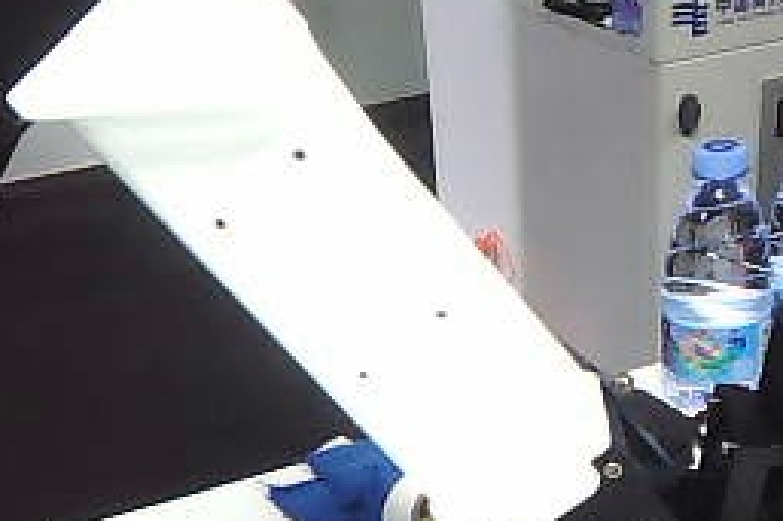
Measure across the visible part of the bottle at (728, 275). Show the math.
Real size: about 6.0 cm
Edge pixels: (665, 275), (766, 275)
Apparent size = 766 - 665 = 101 px
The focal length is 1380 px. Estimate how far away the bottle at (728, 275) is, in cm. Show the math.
Depth = focal length * real size / apparent size = 1380 * 6.0 / 101 = 82.0 cm
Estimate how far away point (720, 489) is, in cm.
43.4
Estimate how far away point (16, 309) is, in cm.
308.6
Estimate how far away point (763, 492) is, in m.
0.43
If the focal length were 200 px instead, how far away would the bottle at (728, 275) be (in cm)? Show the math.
Depth = focal length * real size / apparent size = 200 * 6.0 / 101 = 11.9 cm
